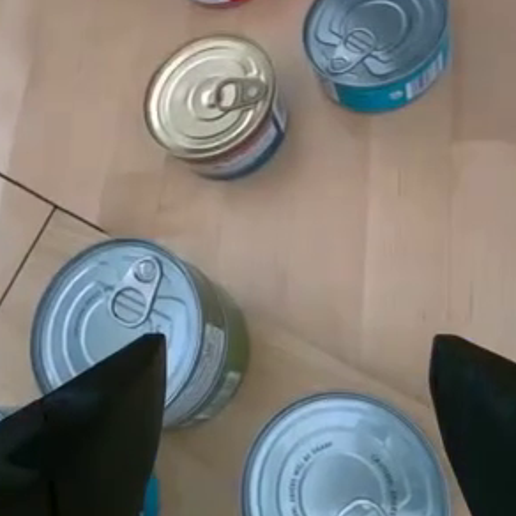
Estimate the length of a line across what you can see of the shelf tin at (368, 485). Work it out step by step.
True span ≈ 8.2 cm
Edges: (242, 485), (446, 485)
Apparent span = 446 - 242 = 204 px
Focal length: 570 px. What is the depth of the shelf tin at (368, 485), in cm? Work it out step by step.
Depth = focal length × true span / apparent span = 570 × 8.2 / 204 = 22.9 cm
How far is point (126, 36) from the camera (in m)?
0.443
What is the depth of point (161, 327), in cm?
24.7
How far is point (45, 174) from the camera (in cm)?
43.3
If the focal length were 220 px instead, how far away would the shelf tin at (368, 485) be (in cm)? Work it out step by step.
Depth = focal length × true span / apparent span = 220 × 8.2 / 204 = 8.8 cm
